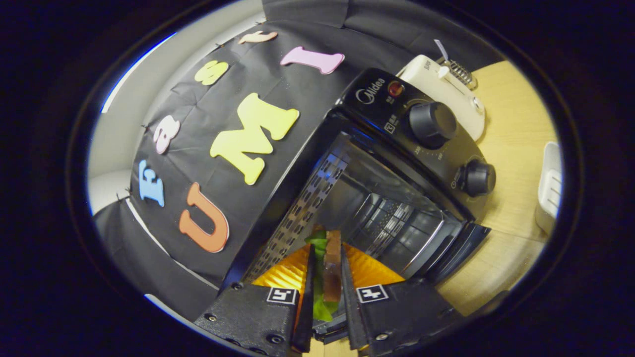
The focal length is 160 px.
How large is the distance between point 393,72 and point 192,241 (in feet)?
4.282

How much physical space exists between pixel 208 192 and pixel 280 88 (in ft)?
1.949

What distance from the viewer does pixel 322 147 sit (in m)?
0.095

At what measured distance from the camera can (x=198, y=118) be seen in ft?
1.860

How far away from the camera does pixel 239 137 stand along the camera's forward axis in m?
0.570

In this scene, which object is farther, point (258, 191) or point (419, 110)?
point (258, 191)

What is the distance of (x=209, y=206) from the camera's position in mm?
568

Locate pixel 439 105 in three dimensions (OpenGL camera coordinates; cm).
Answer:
(7.4, 5.3, -6.6)

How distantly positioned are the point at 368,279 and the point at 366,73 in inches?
5.83

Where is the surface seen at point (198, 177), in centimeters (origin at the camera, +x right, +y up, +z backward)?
(-55.4, 2.2, -57.4)

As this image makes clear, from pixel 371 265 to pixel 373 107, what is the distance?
4.48 inches

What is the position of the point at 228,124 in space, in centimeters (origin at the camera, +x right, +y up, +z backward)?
(-39.3, 28.5, -56.9)

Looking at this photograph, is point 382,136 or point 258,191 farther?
point 258,191

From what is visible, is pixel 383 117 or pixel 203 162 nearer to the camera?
pixel 383 117

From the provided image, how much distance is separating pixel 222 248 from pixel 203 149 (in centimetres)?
51.0

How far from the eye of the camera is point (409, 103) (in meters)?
0.082

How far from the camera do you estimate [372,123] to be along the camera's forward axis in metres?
0.083

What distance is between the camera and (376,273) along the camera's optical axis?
77 millimetres

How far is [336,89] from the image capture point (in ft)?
1.769

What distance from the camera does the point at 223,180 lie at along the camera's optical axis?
22.63 inches

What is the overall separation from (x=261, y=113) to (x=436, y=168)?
0.647 meters
